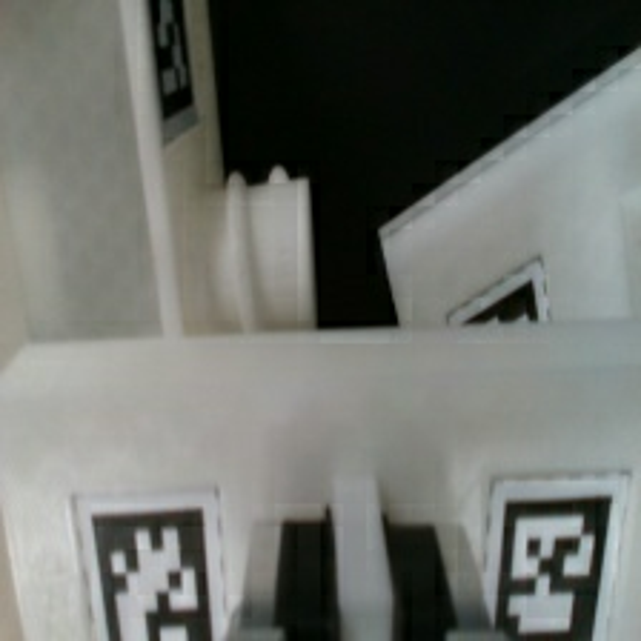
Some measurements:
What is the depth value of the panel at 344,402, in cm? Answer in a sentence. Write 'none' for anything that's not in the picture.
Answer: It's 7 cm away.
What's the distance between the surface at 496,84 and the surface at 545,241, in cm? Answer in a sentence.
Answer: They're about 3 cm apart.
